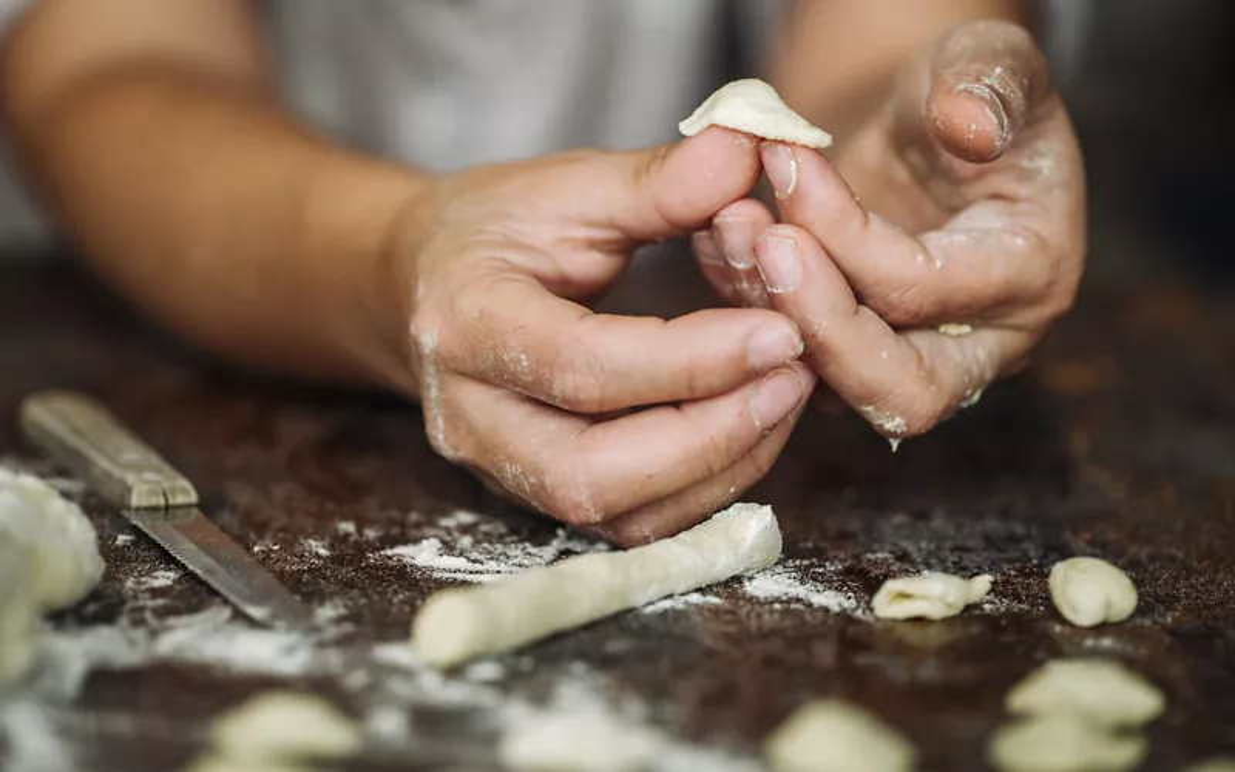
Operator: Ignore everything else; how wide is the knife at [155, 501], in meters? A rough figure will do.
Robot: My estimate is 0.02m.
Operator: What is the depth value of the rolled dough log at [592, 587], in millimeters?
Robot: The camera is 496mm from the rolled dough log at [592, 587].
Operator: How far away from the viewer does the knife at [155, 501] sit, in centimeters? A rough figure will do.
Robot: Close to 57cm.
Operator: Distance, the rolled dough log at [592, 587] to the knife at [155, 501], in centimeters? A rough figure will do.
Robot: Looks like 14cm.
